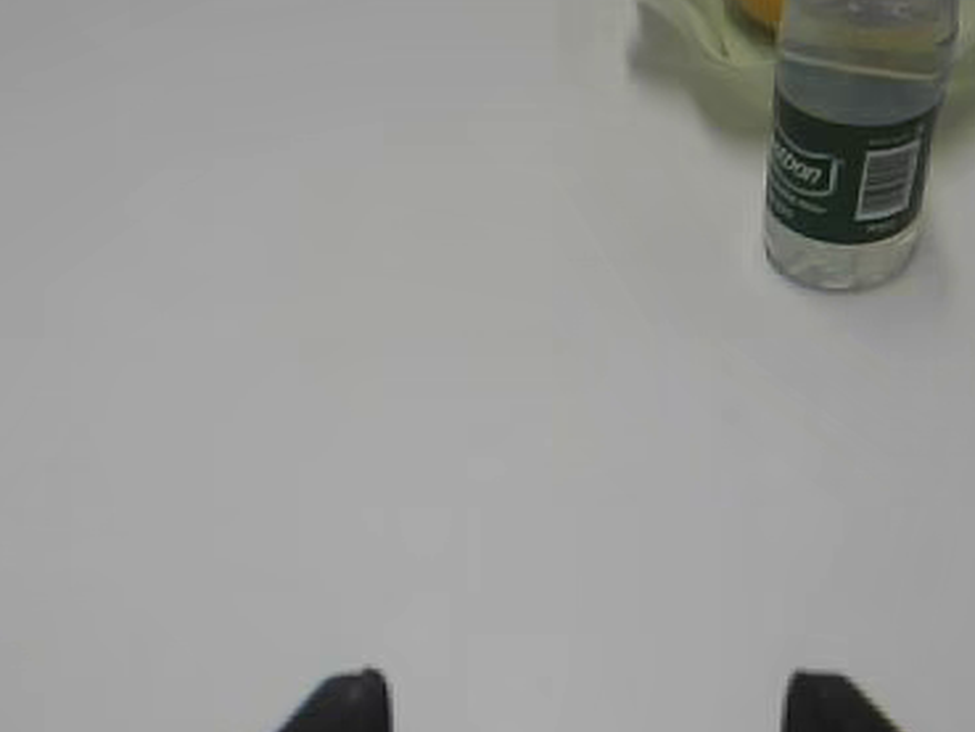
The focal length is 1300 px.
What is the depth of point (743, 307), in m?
0.489
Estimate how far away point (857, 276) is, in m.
0.484
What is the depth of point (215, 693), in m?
0.393
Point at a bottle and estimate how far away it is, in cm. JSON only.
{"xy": [865, 35], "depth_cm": 41.9}
